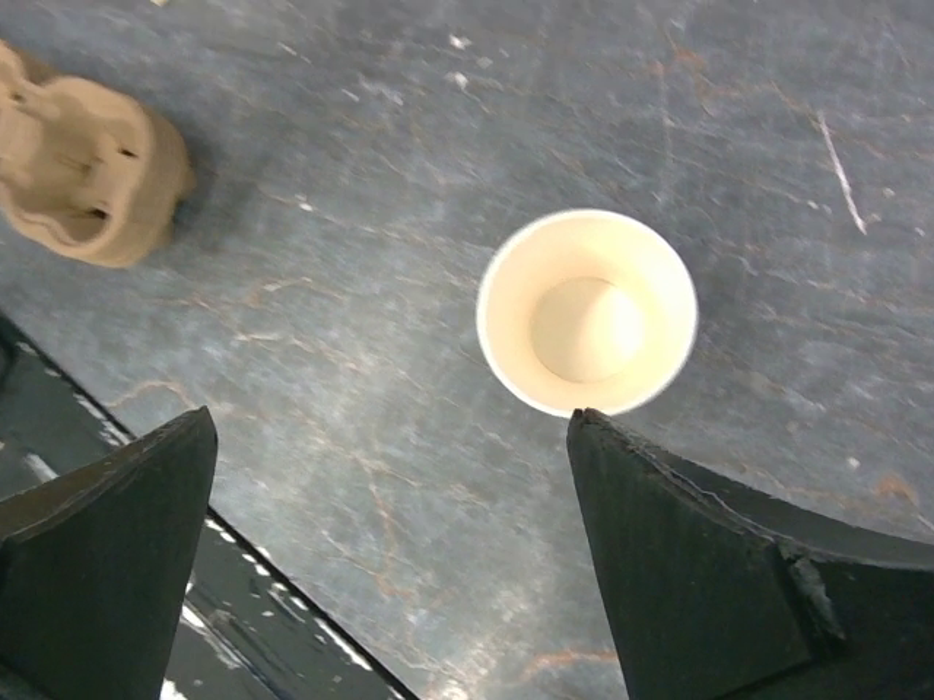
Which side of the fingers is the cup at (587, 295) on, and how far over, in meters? right: 0.112
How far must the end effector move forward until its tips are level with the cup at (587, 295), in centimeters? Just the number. 17.5
